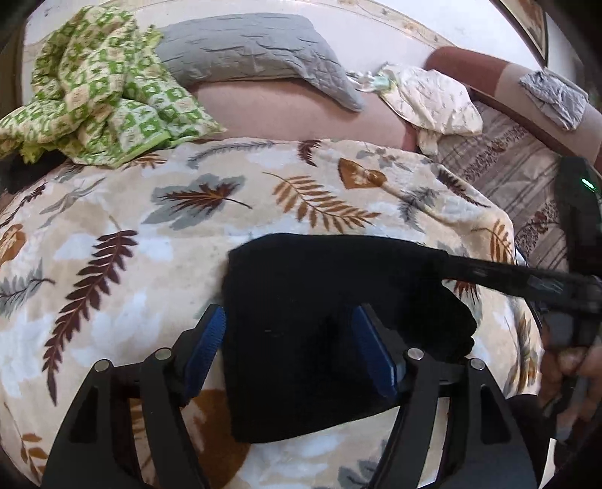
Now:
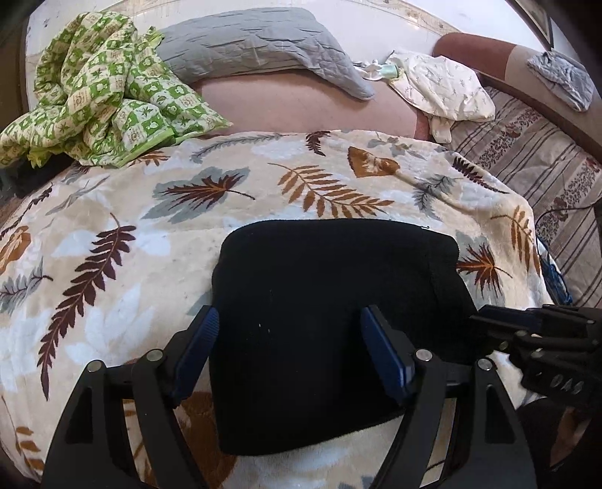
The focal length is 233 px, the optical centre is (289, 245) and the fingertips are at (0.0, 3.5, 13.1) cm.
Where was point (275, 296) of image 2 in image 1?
[282, 303]
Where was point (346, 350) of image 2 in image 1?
[344, 348]
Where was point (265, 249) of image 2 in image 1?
[271, 260]
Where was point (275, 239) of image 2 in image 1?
[280, 251]
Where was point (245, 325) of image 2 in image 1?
[252, 328]
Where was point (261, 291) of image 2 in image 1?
[270, 298]
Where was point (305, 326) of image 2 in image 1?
[309, 328]
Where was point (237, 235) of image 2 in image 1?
[245, 247]
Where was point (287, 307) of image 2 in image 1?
[293, 312]
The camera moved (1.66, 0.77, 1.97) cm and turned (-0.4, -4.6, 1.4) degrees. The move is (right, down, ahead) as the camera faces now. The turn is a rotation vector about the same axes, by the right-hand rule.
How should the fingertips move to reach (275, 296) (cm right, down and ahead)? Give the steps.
In image 1: (282, 303)
Lens distortion: small
With the camera's turn undone = (282, 303) rotated by (0.4, 4.6, -1.4) degrees = (302, 301)
Disparity in x = 302 − 275 = 27 px
Pixels from centre = 302 − 289 = 13 px
Depth = (focal length × move right − pixels from centre × move ahead) ÷ disparity = (233 × 1.66 − 13 × 1.97) ÷ 27 = (386.78 − 25.61) ÷ 27 = 361.17 ÷ 27 = 13.4 cm
Right of the camera = (x − centre x) × depth ÷ focal length = (275 − 289) × 13.4 ÷ 233 = -0.8 cm
Down from the camera = (y − centre y) × depth ÷ focal length = (296 − 245) × 13.4 ÷ 233 = 2.9 cm
Offset = (right, down, depth) − fingertips = (-0.8, 2.9, 13.4) − (0.0, 3.5, 13.1) = (-0.8, -0.6, 0.3) cm
Between the fingers? yes
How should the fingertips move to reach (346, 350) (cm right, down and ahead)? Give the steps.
In image 1: (344, 348)
Lens distortion: too large to triangulate
Depth by eye ≈ 11.5 cm
Right of the camera ≈ 3.1 cm
Down from the camera ≈ 5.7 cm
Offset = (right, down, depth) − fingertips = (3.1, 5.7, 11.5) − (0.0, 3.5, 13.1) = (3.1, 2.2, -1.6) cm
Between the fingers? maybe
